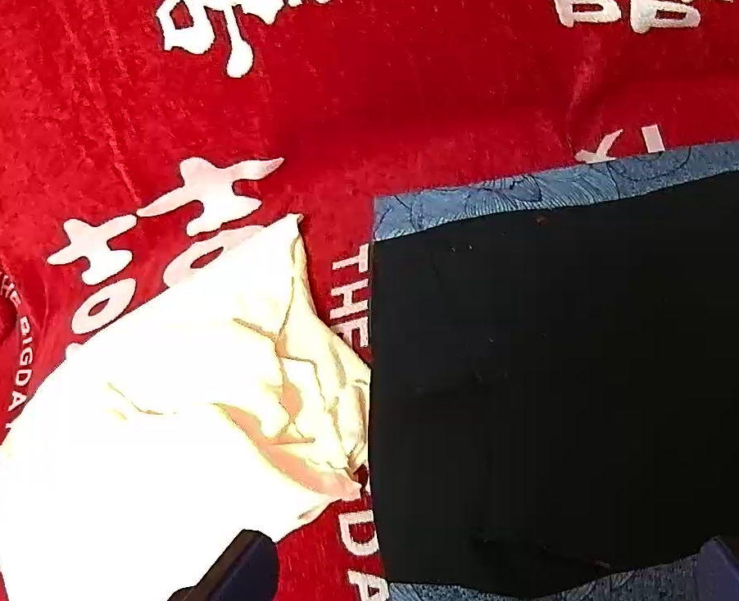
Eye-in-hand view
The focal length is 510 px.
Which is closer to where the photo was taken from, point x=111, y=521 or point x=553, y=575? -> Point x=553, y=575
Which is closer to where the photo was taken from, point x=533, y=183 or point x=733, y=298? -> Point x=733, y=298
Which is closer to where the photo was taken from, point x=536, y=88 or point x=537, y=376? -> Point x=537, y=376
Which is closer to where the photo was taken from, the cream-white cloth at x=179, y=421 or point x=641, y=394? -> Point x=641, y=394
